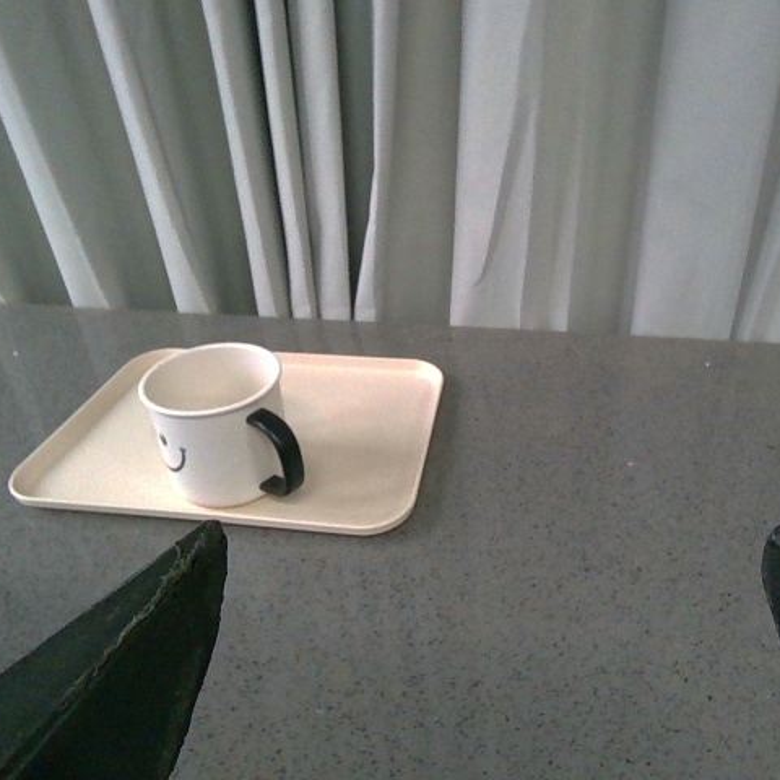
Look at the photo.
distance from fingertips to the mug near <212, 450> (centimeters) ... 37
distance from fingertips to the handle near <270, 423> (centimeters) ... 35
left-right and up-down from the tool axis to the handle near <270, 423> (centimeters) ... left 12; down 16
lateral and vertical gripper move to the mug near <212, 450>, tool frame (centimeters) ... left 16; down 18
